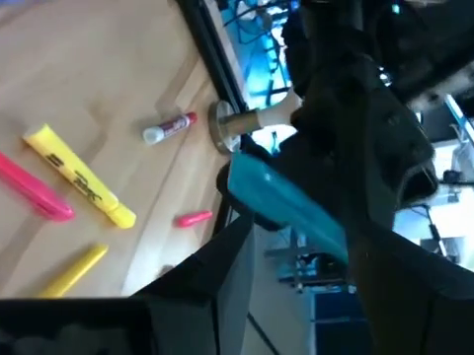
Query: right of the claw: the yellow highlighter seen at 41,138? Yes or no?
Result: No
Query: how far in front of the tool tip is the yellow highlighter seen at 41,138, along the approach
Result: About 12.9 centimeters
